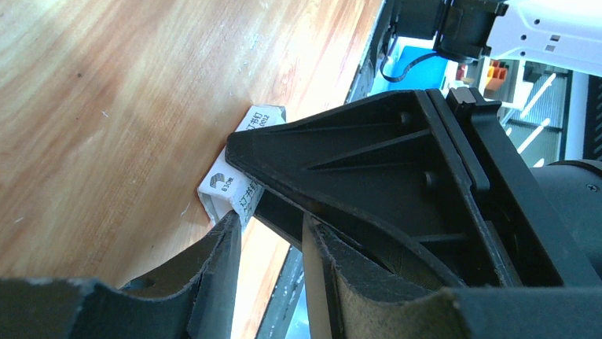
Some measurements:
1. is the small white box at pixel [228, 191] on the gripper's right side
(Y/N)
N
